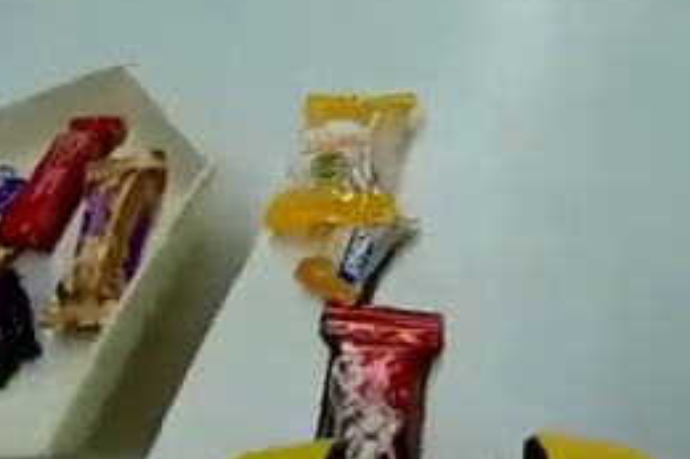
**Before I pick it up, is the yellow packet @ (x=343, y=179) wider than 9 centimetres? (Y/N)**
N

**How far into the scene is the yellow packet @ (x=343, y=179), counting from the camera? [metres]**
Approximately 0.198 metres.

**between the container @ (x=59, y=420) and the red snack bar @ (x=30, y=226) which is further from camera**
The red snack bar, it's more distant.

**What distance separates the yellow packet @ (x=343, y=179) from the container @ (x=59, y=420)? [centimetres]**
Approximately 12.5 centimetres.

